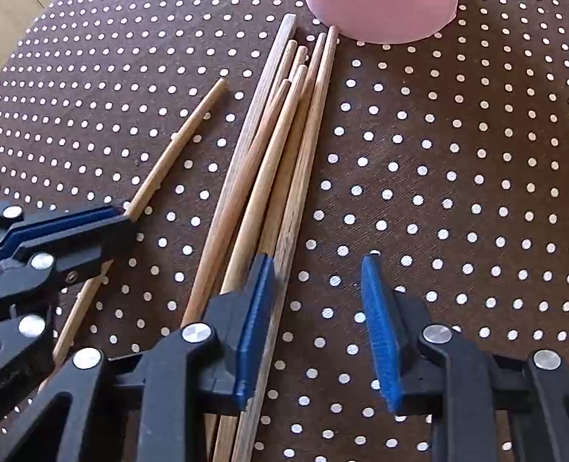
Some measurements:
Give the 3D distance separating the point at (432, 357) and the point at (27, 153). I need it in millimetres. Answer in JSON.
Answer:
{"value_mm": 218}
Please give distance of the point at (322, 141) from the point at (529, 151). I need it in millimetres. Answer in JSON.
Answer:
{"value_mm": 90}
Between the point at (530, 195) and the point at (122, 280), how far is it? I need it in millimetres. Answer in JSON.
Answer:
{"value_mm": 176}
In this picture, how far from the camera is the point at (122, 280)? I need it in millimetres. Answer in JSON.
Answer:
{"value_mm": 151}
